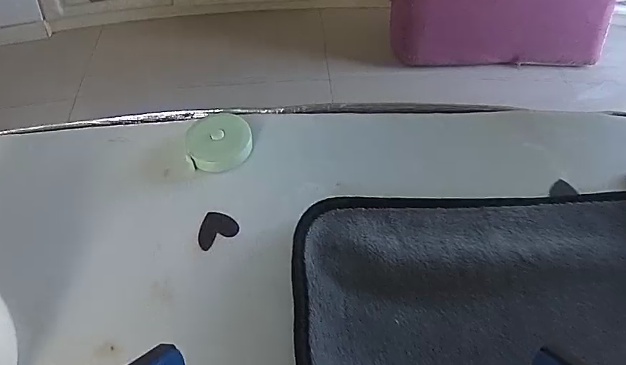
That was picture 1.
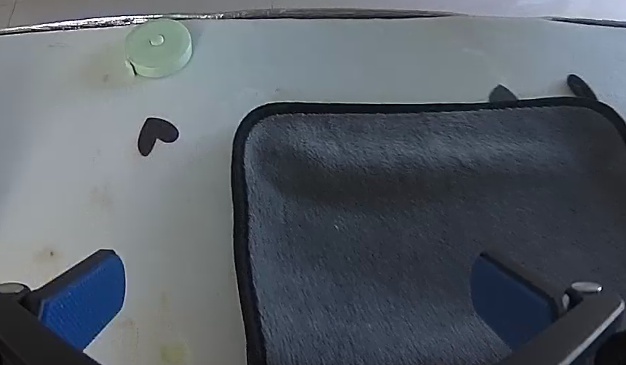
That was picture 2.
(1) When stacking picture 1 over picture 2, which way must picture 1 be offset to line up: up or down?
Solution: Up.
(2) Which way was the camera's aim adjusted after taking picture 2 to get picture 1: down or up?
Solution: Up.
